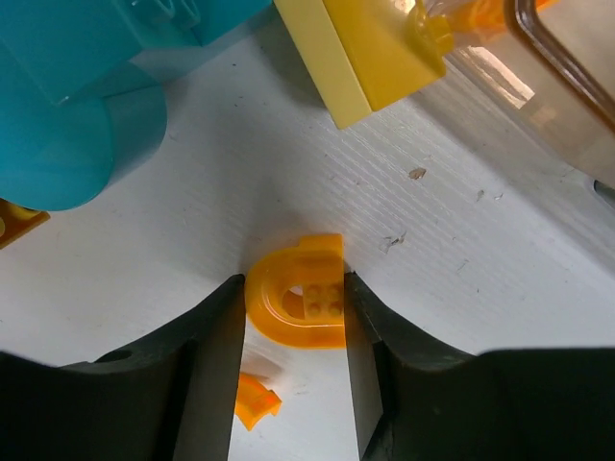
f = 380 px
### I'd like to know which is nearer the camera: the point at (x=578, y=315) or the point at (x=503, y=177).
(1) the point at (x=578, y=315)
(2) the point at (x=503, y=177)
(2) the point at (x=503, y=177)

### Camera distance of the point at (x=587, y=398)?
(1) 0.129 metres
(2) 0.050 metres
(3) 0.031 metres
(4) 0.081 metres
(3) 0.031 metres

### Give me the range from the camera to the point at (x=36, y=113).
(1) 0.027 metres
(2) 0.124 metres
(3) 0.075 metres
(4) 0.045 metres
(3) 0.075 metres

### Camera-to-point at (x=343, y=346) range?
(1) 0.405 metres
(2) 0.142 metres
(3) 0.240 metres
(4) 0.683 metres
(2) 0.142 metres

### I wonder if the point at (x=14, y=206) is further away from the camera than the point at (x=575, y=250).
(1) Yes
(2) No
(2) No

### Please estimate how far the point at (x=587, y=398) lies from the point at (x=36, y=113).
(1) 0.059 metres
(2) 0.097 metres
(2) 0.097 metres

